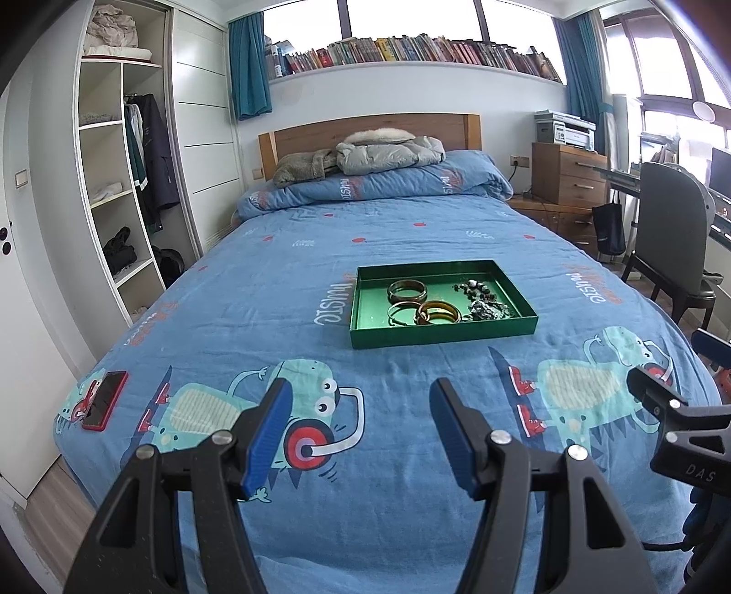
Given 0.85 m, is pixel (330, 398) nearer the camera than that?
Yep.
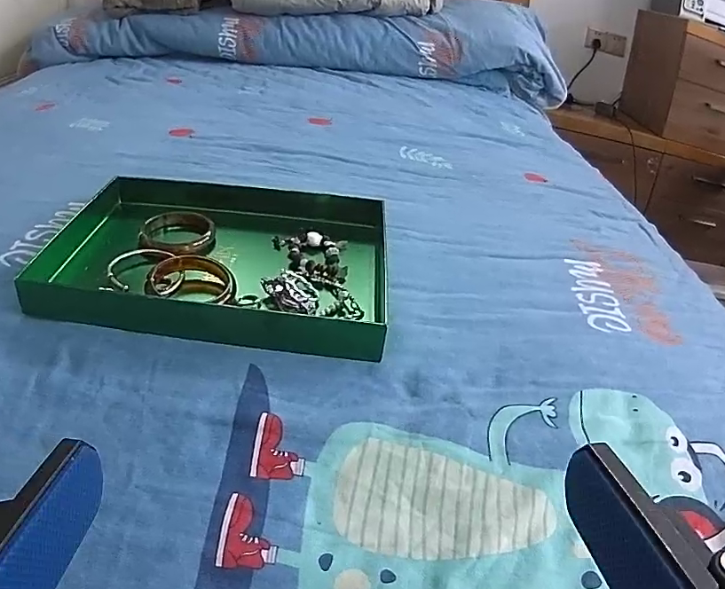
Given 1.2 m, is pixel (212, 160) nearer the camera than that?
Yep.
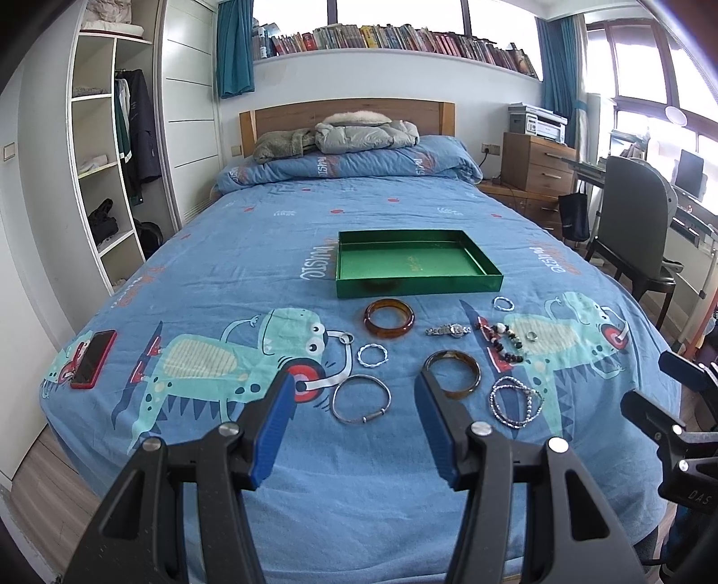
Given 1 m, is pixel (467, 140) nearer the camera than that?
Nope.
